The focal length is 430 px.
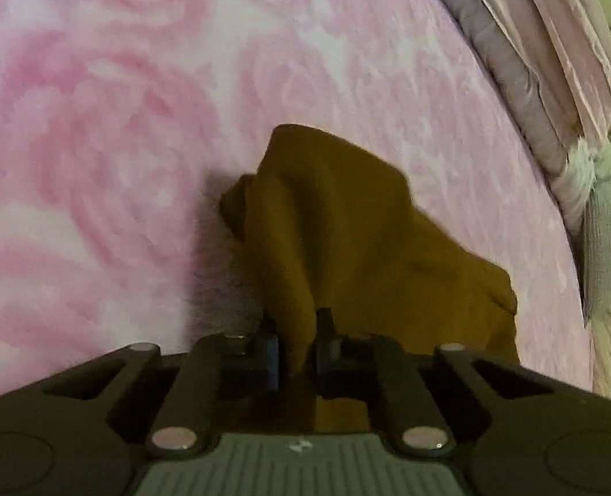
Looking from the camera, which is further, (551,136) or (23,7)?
(551,136)

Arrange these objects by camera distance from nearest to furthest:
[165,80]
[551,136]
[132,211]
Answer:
[132,211]
[165,80]
[551,136]

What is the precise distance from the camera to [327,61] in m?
0.264

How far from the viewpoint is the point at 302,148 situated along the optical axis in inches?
6.12

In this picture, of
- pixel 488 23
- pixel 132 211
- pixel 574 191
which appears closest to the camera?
pixel 132 211

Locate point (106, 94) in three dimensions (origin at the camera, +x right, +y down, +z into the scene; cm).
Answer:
(-7.1, -5.4, 13.5)

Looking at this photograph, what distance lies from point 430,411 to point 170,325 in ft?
0.315

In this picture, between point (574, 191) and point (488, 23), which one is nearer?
point (488, 23)

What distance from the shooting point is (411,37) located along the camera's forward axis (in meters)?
0.409

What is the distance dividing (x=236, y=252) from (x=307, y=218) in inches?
1.30

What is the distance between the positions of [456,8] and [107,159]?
60.4 cm

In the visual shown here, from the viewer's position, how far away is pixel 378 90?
31.4 centimetres

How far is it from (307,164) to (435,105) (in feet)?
1.030

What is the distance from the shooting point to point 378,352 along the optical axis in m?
0.096

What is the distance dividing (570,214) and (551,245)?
0.774ft

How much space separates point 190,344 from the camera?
0.144 meters

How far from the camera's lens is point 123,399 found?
0.234 feet

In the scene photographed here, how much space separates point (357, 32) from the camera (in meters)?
0.312

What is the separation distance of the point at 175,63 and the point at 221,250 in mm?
81

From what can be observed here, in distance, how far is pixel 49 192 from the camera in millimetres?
113

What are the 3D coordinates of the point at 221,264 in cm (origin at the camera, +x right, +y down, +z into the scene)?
(-3.2, 0.6, 16.3)

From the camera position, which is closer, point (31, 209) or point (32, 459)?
point (32, 459)

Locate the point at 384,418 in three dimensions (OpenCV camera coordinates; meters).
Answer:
(0.014, 0.031, 0.073)
